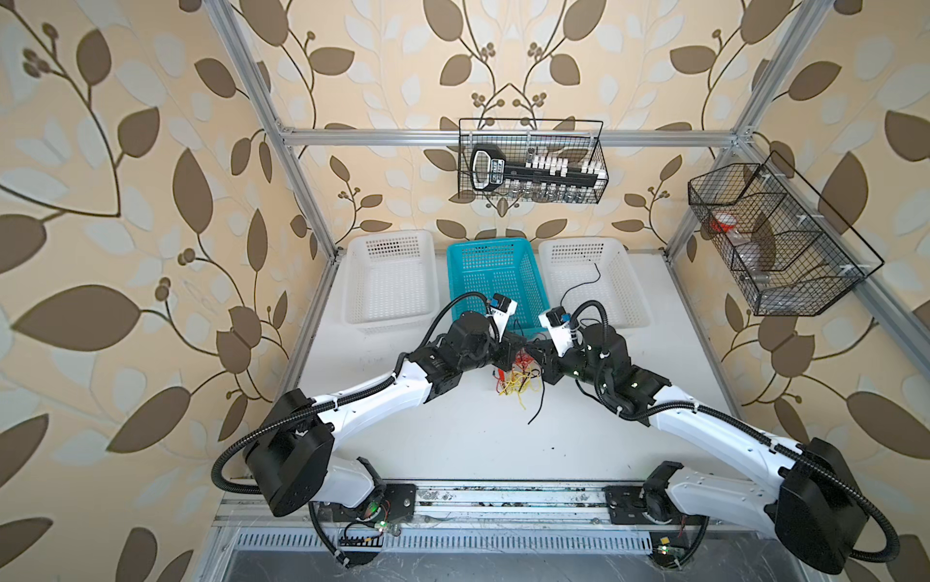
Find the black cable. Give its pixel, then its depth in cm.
(594, 281), 112.3 cm
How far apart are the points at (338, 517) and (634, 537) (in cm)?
60.2
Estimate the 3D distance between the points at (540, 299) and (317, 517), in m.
0.711
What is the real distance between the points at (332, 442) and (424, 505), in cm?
43.7
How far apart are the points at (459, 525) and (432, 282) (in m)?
0.587
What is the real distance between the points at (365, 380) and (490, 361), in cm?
25.3
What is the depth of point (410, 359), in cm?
59.2
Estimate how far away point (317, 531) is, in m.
0.717
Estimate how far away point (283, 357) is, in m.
1.003
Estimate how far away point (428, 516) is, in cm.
74.1
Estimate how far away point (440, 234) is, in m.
1.200
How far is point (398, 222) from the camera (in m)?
1.174
